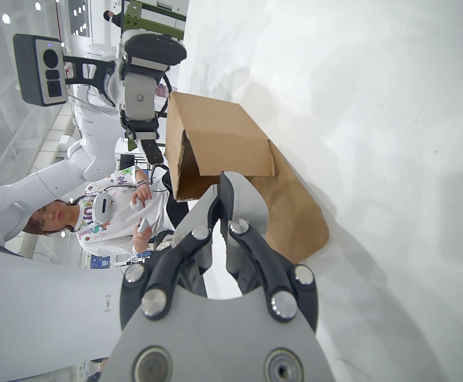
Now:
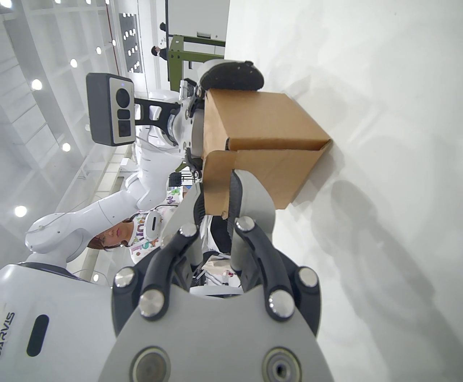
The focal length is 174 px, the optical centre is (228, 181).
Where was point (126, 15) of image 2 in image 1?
out of view
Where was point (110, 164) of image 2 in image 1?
[45, 141]
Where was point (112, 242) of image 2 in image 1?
[53, 226]
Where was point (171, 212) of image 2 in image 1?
[124, 193]
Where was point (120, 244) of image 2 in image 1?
[64, 229]
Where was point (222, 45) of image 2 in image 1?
[183, 19]
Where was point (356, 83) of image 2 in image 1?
[279, 62]
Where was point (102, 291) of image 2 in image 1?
[48, 266]
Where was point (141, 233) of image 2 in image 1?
[89, 217]
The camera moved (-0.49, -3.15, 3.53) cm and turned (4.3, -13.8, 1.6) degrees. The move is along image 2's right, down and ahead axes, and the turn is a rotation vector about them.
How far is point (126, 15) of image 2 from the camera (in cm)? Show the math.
Same point in image 1: out of view, so can't triangulate
Depth by eye ≈ 417.6 cm
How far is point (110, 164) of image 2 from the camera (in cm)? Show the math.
Same point in image 1: (45, 141)
Lens distortion: too large to triangulate
Depth by eye ≈ 544.4 cm
